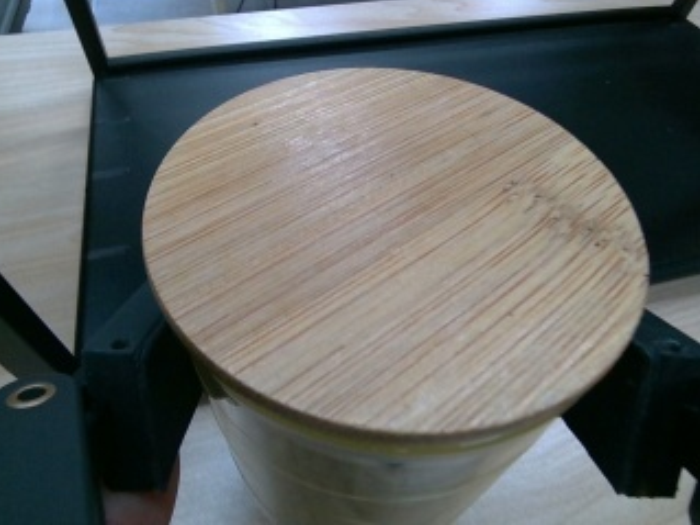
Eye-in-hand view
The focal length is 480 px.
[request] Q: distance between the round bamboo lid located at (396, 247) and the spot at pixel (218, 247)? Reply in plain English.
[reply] Straight line: 1 inch.
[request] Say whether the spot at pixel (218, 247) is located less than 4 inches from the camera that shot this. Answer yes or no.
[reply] yes
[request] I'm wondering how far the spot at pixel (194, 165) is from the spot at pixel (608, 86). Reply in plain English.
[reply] roughly 12 inches
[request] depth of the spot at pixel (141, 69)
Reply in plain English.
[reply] Close to 10 inches.
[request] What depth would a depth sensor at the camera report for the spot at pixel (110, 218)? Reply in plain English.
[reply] The depth is 8 inches.
